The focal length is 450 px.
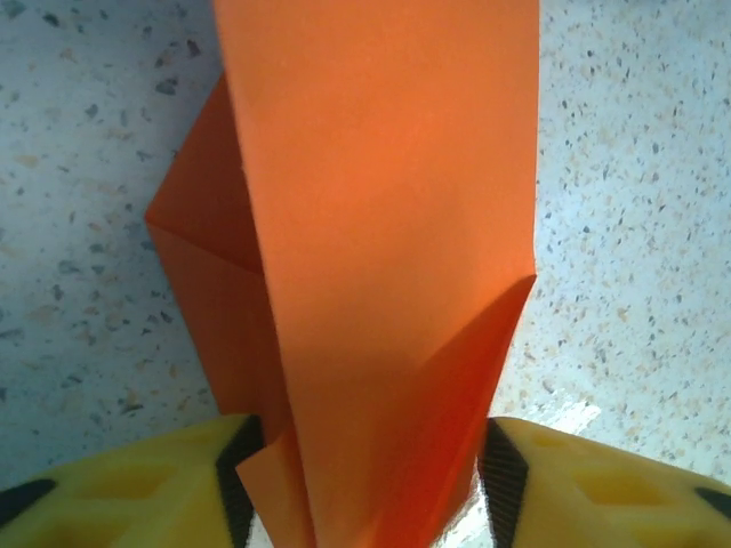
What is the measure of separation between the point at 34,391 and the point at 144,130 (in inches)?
2.12

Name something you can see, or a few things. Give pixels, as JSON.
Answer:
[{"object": "sheet", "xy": [388, 227]}]

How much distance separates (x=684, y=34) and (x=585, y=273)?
102mm

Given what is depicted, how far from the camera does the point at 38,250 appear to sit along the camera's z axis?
8.2 cm

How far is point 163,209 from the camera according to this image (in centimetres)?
8.8

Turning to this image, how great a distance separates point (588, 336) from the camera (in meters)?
0.148

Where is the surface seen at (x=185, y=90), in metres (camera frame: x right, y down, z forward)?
(-0.037, -0.038, 0.091)

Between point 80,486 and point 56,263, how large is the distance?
0.042m

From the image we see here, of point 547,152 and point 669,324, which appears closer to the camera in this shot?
point 547,152

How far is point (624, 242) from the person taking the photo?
154mm

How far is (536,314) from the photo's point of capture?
137mm

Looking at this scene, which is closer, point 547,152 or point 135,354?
point 135,354

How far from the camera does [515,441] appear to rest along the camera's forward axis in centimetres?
7.5

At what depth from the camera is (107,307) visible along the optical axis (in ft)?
0.285

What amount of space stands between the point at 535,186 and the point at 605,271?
4.6 centimetres

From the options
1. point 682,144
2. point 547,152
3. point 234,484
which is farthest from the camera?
point 682,144

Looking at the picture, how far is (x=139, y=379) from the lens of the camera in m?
0.090

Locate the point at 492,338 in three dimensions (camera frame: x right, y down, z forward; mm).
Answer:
(34, 17, 119)
